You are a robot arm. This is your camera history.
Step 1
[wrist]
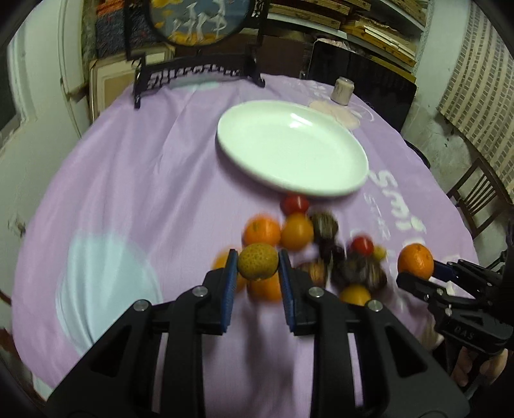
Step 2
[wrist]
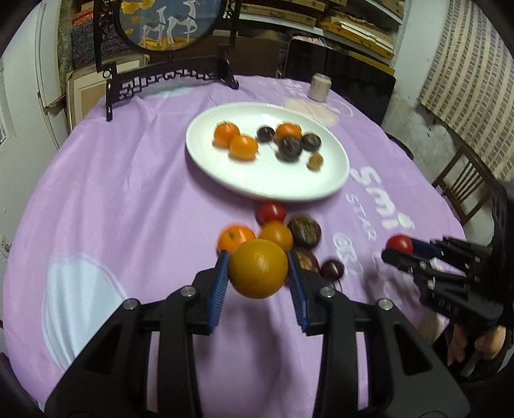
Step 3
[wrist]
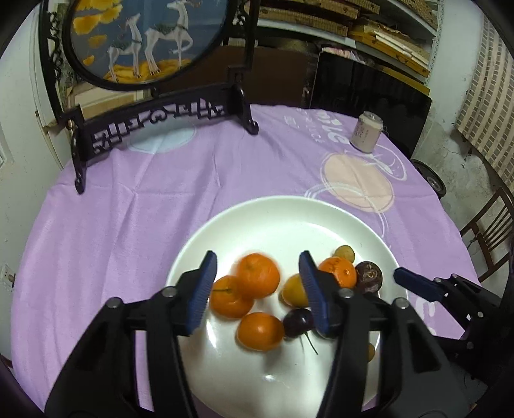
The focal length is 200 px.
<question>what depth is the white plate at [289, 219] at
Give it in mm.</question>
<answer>Roughly 237 mm</answer>
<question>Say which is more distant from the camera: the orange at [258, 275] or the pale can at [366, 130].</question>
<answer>The pale can</answer>
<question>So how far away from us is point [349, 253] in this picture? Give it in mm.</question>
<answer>Roughly 200 mm</answer>
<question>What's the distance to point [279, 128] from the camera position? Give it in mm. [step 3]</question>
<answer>Roughly 429 mm</answer>
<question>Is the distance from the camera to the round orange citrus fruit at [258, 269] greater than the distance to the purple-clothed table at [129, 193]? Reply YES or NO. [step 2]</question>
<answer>NO</answer>
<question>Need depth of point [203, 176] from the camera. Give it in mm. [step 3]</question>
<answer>Roughly 298 mm</answer>
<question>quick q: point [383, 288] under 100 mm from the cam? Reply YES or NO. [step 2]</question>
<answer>NO</answer>
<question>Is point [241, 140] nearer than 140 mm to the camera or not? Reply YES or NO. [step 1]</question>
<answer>NO</answer>
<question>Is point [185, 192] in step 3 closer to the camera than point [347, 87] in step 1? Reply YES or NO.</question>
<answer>YES</answer>
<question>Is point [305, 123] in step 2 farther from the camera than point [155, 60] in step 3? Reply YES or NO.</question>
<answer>YES</answer>
